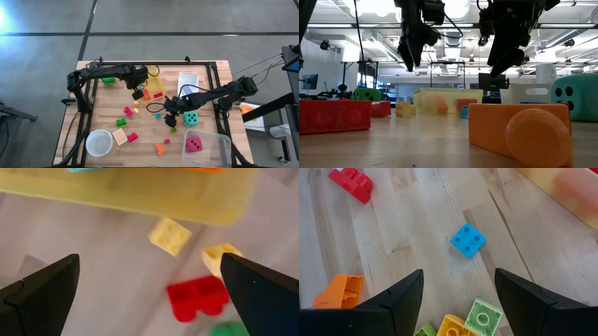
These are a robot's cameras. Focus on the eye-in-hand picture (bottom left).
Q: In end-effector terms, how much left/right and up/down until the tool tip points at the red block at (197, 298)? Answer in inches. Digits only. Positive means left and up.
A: -2.3, -3.7
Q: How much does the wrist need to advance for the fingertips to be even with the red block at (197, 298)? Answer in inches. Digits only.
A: 3.4
